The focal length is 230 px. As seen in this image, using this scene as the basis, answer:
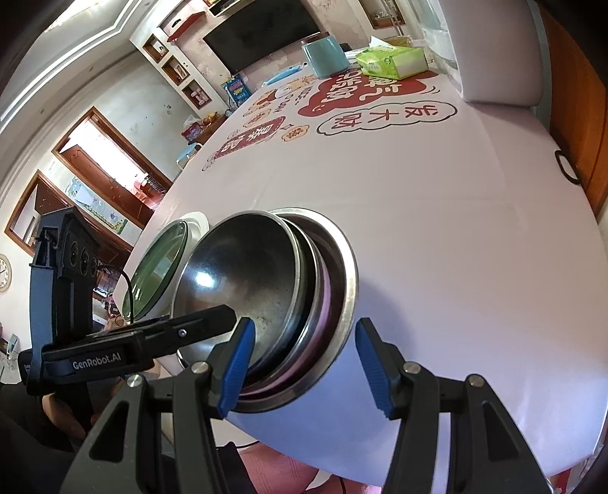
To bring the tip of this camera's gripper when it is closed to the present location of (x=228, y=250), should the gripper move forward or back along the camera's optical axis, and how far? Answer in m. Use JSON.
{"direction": "forward", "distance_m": 0.037}

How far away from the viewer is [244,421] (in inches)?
6.21

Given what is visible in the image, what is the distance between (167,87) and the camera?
2.581 metres

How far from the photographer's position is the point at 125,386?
57 mm

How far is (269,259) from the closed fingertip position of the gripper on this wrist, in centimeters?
5.3

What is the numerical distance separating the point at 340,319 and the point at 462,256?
0.358 ft

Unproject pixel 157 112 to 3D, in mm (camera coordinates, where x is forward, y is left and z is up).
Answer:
(2611, 2400, 2426)

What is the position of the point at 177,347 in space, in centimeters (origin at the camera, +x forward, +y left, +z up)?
(11.5, 7.5, -5.0)

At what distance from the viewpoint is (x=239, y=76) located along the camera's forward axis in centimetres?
188.2

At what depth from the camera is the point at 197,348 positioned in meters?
0.141

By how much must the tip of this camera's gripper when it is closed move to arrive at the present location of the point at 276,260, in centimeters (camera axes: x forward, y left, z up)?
(2.3, 2.0, 3.8)

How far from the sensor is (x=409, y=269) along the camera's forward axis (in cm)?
16.2

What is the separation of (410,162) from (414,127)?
78 mm

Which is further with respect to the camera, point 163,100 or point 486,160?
point 163,100

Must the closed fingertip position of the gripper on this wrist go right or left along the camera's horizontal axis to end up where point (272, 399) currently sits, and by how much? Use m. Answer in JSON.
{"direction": "left", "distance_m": 0.018}

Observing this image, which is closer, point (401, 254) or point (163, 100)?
point (401, 254)

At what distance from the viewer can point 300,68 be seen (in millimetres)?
741

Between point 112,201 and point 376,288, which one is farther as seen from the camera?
point 112,201

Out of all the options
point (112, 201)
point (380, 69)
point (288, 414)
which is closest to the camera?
point (288, 414)

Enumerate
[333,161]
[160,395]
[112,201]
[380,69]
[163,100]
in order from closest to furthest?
[160,395] < [333,161] < [380,69] < [112,201] < [163,100]

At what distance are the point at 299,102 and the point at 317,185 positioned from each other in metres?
0.359

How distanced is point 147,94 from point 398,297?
14.300ft

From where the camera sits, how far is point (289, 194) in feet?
0.908

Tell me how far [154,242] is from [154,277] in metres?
0.078

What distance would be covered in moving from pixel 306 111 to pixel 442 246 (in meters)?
0.406

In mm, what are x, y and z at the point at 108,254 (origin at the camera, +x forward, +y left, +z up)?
(2723, 3134, 116)

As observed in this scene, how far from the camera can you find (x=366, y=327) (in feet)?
0.342
